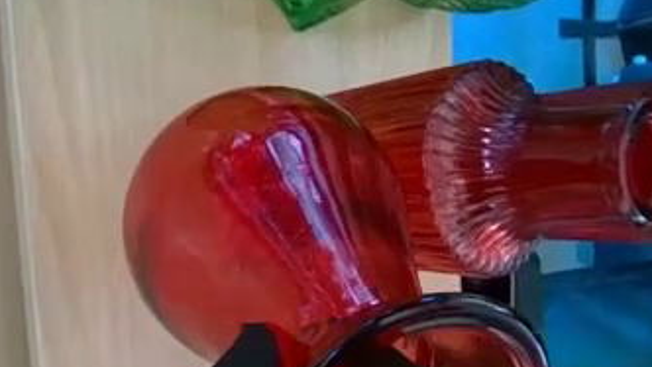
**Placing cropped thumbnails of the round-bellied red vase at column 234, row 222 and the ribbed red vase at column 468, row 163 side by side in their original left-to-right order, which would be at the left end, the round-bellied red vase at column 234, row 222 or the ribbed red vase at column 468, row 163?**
the round-bellied red vase

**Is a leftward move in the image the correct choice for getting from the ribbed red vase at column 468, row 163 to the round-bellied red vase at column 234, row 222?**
yes

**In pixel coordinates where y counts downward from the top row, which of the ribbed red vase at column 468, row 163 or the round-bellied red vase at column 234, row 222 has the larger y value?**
the round-bellied red vase

